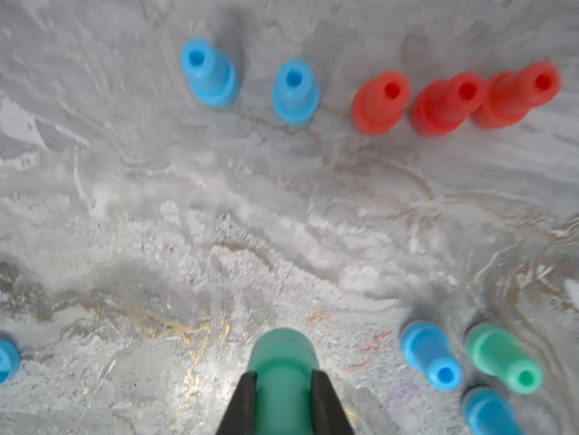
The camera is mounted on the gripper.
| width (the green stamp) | 2 centimetres |
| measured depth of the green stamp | 15 centimetres |
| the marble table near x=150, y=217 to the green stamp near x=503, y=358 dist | 21 centimetres |
